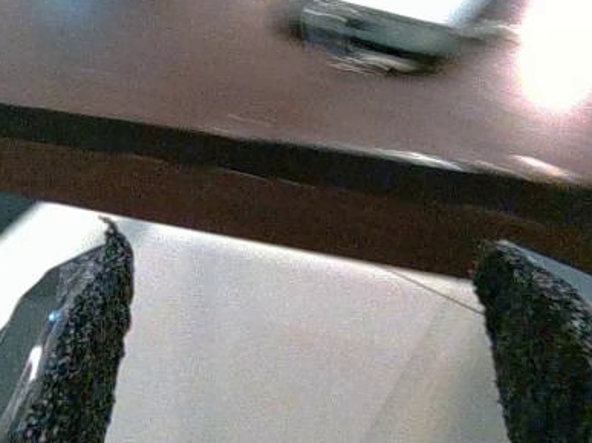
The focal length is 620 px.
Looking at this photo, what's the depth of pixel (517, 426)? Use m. 0.099
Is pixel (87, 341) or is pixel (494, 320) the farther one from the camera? pixel (494, 320)
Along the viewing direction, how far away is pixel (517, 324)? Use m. 0.100
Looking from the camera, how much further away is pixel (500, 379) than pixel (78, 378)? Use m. 0.025
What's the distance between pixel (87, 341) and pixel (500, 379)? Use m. 0.067
